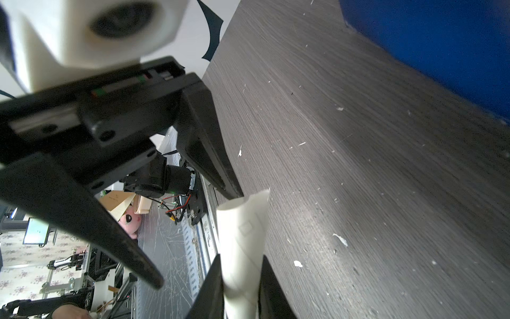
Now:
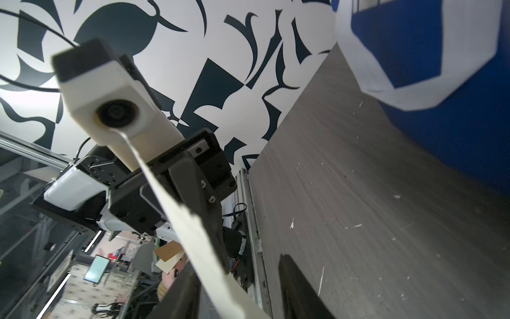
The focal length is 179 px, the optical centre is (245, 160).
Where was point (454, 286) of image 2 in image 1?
[377, 183]
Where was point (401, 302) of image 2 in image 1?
[334, 204]
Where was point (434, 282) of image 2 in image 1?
[362, 184]
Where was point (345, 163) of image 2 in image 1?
[293, 78]
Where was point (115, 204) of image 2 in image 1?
moved
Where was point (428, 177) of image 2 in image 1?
[371, 84]
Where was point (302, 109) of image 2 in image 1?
[246, 15]
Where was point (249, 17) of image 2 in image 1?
out of view
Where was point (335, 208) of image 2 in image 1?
[282, 129]
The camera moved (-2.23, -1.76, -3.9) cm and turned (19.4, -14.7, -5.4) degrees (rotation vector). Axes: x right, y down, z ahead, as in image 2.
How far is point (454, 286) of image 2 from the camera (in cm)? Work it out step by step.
In image 1: (377, 183)
Lens distortion: small, but non-square pixels can throw off triangulation
Depth by eye ~ 15.2 cm
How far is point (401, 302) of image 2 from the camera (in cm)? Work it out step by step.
In image 1: (334, 204)
Lens distortion: small, but non-square pixels can throw off triangulation
Depth by eye ~ 17.6 cm
